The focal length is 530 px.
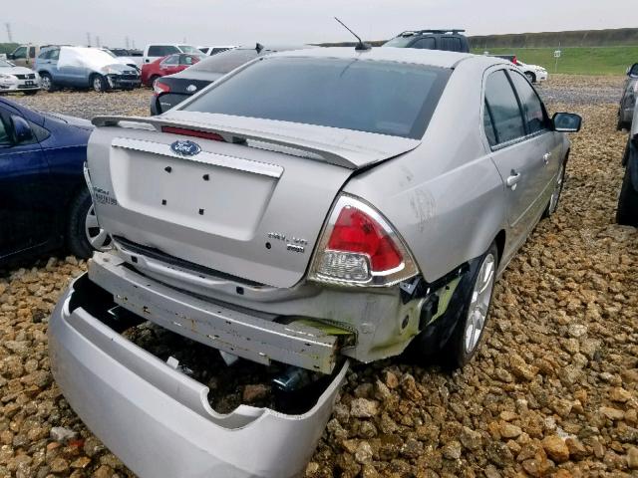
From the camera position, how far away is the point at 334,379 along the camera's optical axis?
183 centimetres

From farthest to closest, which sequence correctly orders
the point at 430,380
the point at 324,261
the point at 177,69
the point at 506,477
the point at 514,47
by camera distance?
1. the point at 514,47
2. the point at 177,69
3. the point at 430,380
4. the point at 506,477
5. the point at 324,261

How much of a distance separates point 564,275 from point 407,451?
7.93 ft

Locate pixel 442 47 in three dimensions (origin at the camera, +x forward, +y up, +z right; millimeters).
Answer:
(12523, 4561, 2926)

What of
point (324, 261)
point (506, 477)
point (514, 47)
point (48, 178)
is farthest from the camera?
point (514, 47)

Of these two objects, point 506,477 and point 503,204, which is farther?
point 503,204

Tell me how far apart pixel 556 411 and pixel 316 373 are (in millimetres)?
1342

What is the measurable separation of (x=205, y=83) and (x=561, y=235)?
179 inches

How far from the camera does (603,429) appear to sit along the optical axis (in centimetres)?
244

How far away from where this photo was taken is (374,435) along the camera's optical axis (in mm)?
2314

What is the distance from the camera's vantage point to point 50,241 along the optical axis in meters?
3.68

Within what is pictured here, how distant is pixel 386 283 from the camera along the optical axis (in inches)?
69.0

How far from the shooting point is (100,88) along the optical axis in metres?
18.5

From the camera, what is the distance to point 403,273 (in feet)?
5.92

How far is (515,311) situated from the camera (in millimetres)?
3461

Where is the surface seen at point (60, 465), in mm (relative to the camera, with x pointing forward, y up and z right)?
(2096, -902, -1029)

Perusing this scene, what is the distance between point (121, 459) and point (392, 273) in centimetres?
112

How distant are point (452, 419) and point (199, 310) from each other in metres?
1.31

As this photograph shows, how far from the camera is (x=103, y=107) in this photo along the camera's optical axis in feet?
46.1

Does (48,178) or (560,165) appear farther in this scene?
(560,165)

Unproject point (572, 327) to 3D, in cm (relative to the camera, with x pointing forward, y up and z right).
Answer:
(326, -55, 157)

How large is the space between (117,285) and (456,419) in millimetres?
1625

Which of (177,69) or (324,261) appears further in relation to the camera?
(177,69)
